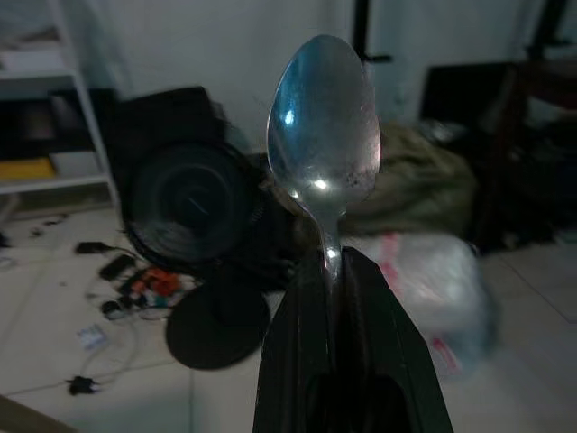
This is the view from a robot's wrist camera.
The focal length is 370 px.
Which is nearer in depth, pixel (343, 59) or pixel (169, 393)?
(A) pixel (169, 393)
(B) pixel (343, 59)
B

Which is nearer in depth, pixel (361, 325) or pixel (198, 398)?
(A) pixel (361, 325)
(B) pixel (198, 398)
A

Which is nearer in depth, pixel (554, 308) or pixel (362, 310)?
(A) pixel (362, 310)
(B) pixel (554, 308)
A

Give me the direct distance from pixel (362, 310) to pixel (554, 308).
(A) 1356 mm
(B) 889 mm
A

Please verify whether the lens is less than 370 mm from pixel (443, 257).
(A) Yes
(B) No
B

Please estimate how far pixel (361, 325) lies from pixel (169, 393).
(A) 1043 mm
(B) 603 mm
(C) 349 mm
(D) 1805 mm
A

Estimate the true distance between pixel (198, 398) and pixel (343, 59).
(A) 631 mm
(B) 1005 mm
B

